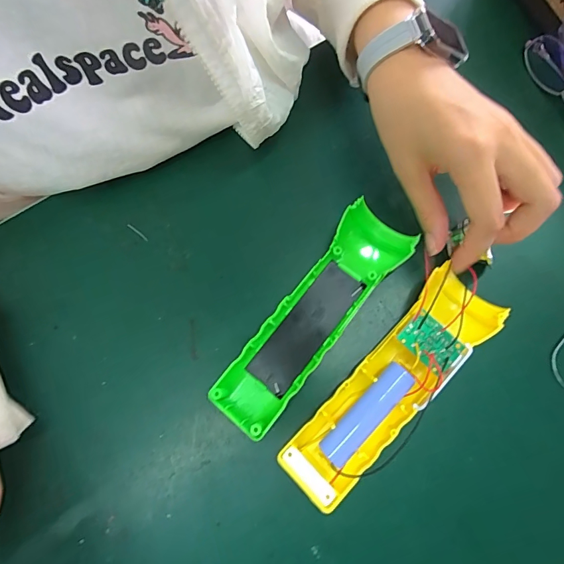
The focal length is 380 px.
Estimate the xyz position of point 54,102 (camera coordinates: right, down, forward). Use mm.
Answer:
(-129, -103, 220)

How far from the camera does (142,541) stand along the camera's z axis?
24.0 cm

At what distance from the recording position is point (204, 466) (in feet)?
0.813

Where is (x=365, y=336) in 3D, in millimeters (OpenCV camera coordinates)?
(58, 36, 260)

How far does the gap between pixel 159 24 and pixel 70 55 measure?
5.2 cm

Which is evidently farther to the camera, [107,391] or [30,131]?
[107,391]

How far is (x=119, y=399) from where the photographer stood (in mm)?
258

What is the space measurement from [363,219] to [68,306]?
0.211 metres

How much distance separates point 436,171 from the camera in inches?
8.43

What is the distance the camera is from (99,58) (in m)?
0.210

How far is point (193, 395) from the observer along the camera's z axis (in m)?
0.256

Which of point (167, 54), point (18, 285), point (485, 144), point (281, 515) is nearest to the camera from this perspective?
point (485, 144)

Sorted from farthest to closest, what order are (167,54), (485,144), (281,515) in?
(281,515) > (167,54) > (485,144)

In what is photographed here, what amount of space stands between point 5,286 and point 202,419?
16.4 centimetres

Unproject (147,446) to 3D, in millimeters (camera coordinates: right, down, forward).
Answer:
(-81, 100, 252)

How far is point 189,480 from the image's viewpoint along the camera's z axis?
0.246 m

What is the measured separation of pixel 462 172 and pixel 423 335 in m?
0.099

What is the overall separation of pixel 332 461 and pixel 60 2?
0.270 meters

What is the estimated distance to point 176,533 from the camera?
0.240 m

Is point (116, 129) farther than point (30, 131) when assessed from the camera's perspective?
Yes

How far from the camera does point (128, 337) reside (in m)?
0.265

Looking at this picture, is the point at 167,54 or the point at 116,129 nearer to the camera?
the point at 167,54

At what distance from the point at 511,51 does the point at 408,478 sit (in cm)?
38.3
